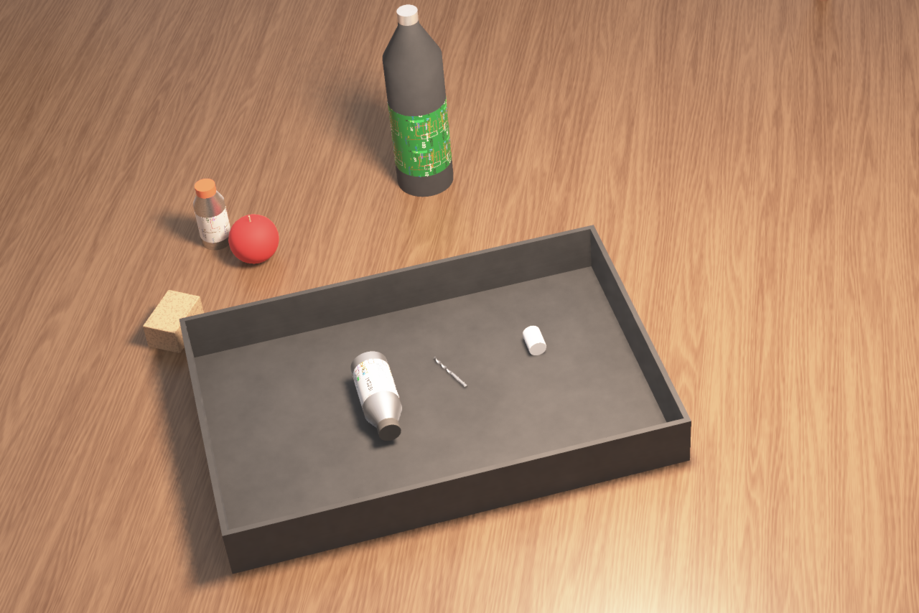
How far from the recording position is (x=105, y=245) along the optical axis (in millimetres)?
2557

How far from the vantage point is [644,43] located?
2.841 metres

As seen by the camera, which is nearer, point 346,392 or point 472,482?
point 472,482

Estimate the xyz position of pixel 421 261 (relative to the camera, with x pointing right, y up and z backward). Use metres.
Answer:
(-0.057, 0.066, -2.479)

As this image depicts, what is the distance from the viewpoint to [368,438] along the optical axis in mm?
2227

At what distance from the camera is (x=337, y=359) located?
233.8 cm

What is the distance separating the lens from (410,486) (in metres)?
2.067

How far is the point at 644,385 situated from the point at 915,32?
939mm

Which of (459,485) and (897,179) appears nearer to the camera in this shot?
(459,485)

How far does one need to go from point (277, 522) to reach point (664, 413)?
21.03 inches

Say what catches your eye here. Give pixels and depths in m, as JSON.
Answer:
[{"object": "box", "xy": [168, 320], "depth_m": 2.365}, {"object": "bottle", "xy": [211, 215], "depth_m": 2.486}]

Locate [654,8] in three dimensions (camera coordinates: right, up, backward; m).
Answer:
(0.339, 0.518, -2.915)

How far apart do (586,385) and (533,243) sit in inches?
9.32

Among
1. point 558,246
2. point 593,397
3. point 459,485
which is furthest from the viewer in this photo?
point 558,246

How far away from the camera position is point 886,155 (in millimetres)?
2580

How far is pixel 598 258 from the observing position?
2.384m

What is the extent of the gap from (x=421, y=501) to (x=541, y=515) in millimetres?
156

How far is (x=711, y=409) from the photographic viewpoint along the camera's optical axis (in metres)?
2.225
